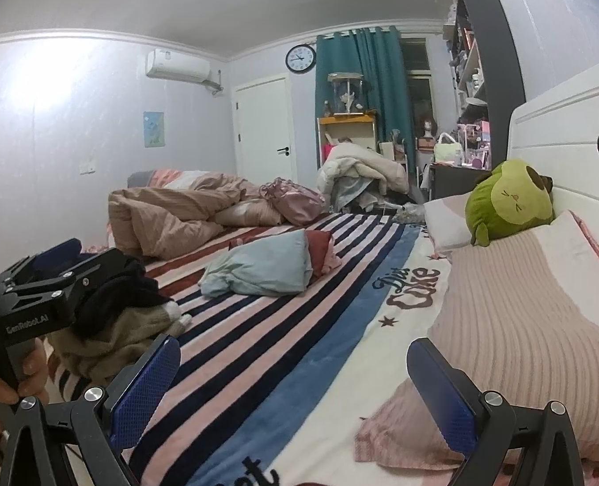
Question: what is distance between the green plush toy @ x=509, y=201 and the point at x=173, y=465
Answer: 85.8 centimetres.

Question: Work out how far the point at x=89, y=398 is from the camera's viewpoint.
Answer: 5.8 centimetres.

